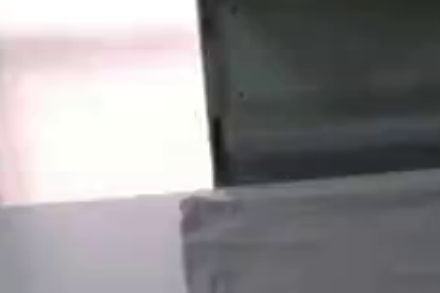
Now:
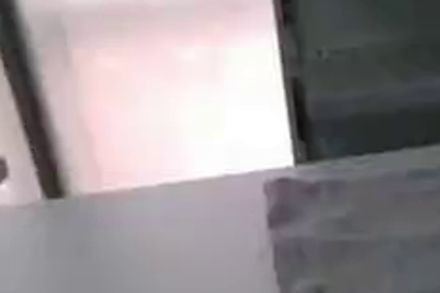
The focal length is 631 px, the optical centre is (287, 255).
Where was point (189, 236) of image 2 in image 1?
[118, 239]
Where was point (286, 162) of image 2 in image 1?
[206, 187]
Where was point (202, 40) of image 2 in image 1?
[134, 77]
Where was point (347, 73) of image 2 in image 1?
[263, 116]
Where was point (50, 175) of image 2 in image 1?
out of view
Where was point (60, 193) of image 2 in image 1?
out of view
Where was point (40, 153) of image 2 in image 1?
out of view
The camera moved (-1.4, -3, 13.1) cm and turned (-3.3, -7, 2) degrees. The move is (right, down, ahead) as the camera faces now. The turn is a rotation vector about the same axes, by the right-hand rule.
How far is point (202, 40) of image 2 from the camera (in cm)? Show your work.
In image 1: (134, 77)
Lens distortion: small
Corrected for the turn = (134, 77) rotated by (3.3, 7, -2) degrees = (205, 46)
Shift in y = 46 - 40 = 6 px, too small to triangulate
Estimated depth ~ 156.7 cm
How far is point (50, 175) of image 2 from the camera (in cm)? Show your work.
In image 1: out of view, so can't triangulate
Estimated depth ~ 173.1 cm
